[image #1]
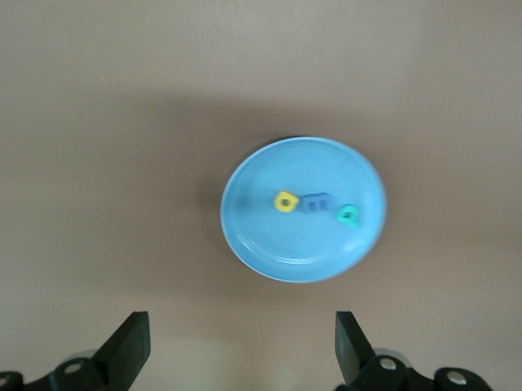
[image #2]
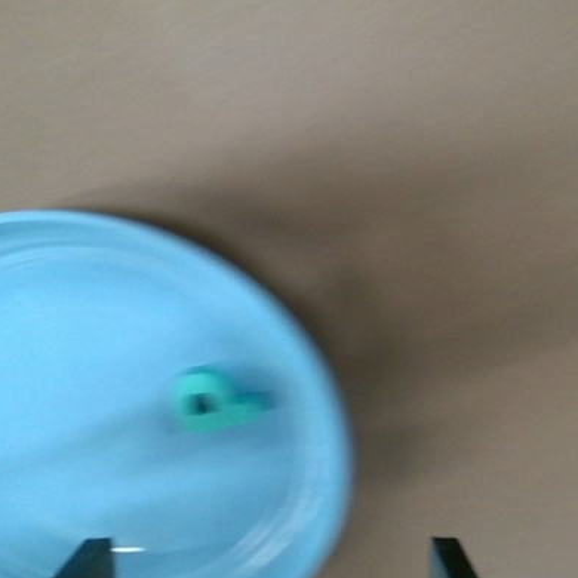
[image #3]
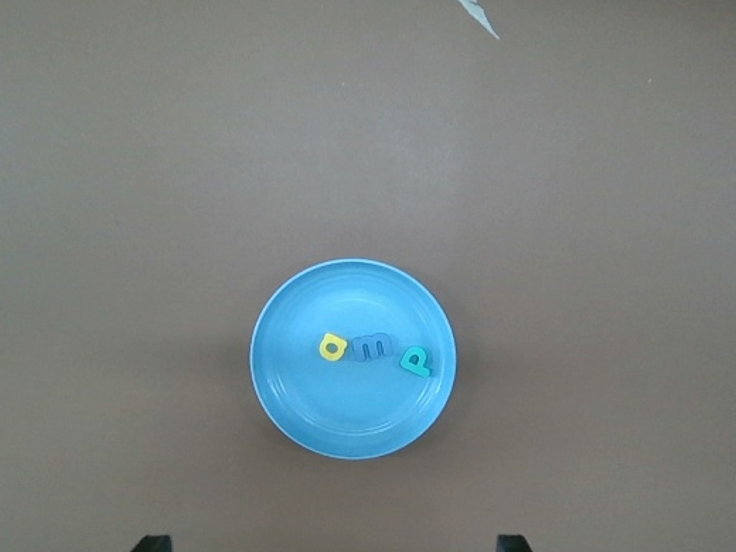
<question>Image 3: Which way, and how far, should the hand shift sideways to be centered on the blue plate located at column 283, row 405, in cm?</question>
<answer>7.7 left</answer>
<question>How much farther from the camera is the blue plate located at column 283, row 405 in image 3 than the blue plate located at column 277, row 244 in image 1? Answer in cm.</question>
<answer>12.1</answer>
